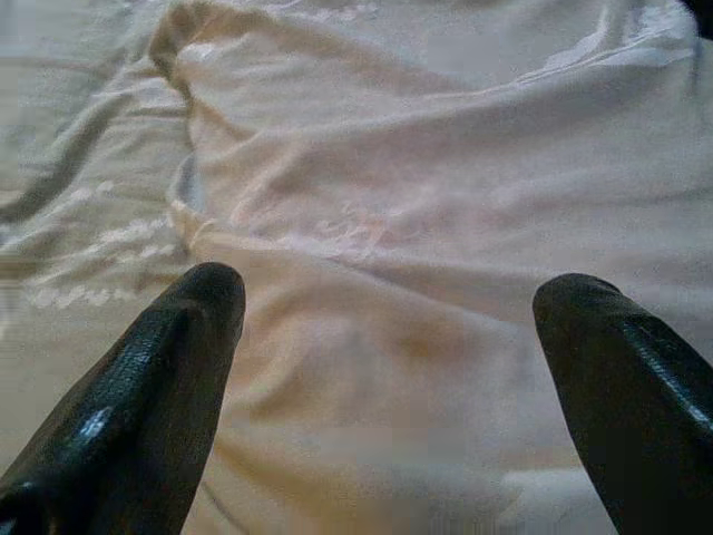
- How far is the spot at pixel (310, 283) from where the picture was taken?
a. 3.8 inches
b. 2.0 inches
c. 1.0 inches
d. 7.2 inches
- d
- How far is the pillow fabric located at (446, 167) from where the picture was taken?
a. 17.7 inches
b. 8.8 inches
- b
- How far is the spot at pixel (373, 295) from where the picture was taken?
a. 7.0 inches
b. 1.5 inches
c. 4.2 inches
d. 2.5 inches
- a
